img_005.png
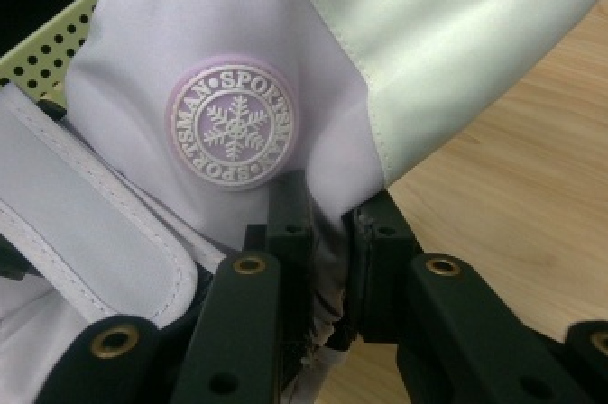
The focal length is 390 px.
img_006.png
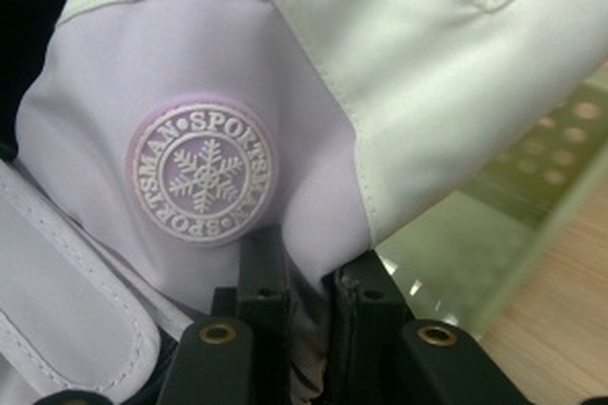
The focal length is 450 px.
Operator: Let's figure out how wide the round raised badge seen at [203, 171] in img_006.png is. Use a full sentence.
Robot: The true width of the round raised badge seen at [203, 171] in img_006.png is 0.027m.
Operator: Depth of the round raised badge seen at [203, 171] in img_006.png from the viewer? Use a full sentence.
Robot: Looking through the camera, the round raised badge seen at [203, 171] in img_006.png is about 0.083m away.
